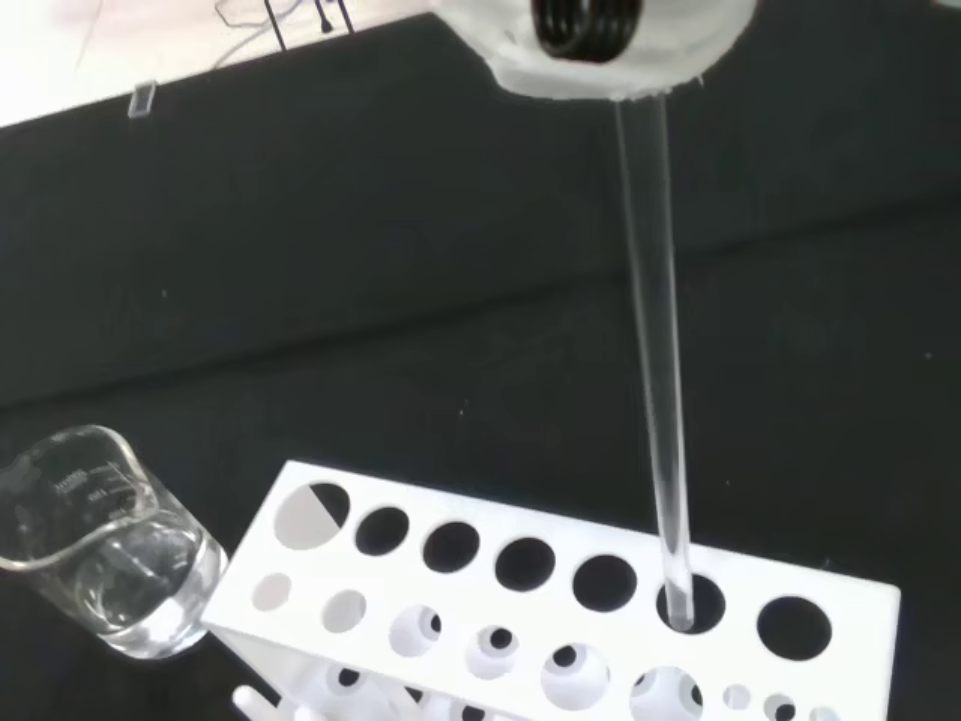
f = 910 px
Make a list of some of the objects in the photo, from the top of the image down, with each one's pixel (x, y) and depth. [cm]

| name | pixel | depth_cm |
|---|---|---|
| glass beaker | [83, 521] | 43.1 |
| white test tube rack | [355, 597] | 33.3 |

